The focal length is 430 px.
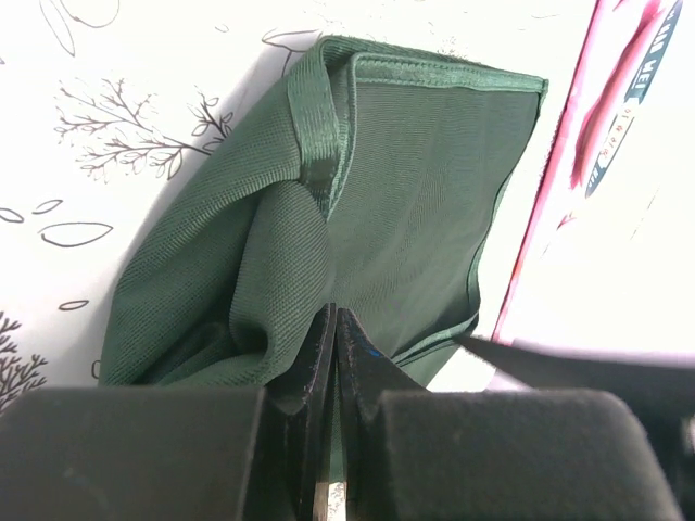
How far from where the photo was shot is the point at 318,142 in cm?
10.1

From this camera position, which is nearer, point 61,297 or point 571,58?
point 61,297

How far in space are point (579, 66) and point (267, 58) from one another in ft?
0.959

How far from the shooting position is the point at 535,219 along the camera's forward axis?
0.405 m

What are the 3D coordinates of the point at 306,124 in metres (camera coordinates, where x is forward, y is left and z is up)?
(0.096, 0.007, 0.032)

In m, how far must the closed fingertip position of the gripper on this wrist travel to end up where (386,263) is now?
0.038

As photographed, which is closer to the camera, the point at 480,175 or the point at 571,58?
the point at 480,175

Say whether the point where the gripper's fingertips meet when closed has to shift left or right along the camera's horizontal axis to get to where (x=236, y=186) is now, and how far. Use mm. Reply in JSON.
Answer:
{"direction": "left", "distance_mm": 20}

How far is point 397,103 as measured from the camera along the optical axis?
0.430 feet

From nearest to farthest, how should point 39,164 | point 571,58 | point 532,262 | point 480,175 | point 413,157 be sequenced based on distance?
1. point 39,164
2. point 413,157
3. point 480,175
4. point 571,58
5. point 532,262

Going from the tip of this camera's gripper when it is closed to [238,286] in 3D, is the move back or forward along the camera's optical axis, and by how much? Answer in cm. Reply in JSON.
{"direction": "back", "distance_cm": 4.6}

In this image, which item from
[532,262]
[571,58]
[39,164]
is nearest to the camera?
[39,164]

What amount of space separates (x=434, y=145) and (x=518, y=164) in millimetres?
148

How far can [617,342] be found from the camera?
0.681 metres

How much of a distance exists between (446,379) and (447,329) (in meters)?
0.115

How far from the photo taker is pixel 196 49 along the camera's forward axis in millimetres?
74

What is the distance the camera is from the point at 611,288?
0.680m

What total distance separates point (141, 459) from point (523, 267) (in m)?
0.490

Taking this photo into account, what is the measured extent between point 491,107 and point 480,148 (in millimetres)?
20

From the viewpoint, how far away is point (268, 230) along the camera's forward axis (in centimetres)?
10.1

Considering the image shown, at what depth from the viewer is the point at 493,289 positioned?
402 millimetres

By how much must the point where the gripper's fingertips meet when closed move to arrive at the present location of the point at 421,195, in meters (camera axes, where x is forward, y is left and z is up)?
(0.025, -0.035, 0.046)

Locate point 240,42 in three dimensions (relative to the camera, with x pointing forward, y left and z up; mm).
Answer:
(81, 19, 42)

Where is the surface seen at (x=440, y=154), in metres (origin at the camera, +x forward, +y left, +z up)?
(0.171, -0.041, 0.044)

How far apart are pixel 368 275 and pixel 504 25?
0.379 feet

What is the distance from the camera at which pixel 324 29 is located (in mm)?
96

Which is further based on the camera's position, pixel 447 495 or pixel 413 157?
pixel 413 157
